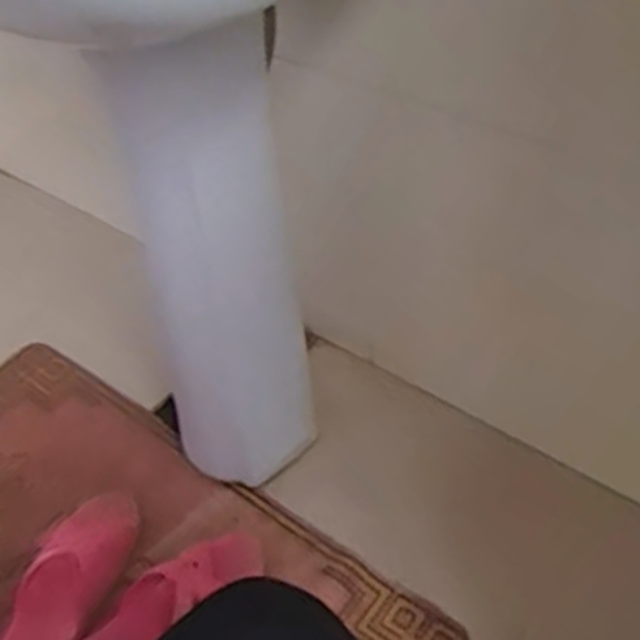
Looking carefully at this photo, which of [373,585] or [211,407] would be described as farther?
[211,407]

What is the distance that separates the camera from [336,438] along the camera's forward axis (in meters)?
1.056

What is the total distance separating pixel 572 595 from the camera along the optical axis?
91.2 cm

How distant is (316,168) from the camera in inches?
36.02

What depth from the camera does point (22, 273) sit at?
1552mm

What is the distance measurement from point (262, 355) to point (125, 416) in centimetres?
21.5

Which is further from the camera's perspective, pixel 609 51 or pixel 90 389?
pixel 90 389

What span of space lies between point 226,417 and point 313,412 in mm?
101

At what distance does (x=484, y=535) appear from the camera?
96.2cm

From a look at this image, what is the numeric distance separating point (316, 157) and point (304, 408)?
300 millimetres

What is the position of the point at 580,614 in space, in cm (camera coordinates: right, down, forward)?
(25.2, 28.3, 90.6)

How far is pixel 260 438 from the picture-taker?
3.466 ft

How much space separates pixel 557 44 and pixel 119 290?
101.6 centimetres

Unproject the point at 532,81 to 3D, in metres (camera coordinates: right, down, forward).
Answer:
(0.194, -0.218, 0.812)

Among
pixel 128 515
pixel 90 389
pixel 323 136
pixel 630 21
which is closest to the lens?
pixel 630 21

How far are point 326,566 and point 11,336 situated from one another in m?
0.866

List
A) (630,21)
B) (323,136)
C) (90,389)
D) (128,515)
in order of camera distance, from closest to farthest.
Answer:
(630,21) < (323,136) < (128,515) < (90,389)

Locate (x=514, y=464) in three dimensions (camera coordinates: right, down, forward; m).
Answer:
(0.201, 0.148, 0.956)

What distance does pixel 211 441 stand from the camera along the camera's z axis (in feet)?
3.480

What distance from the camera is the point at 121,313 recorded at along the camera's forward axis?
1.628m

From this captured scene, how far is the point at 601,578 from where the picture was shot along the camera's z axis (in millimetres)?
903

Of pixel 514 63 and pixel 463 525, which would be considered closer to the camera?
pixel 514 63

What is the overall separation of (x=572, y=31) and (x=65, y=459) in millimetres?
749
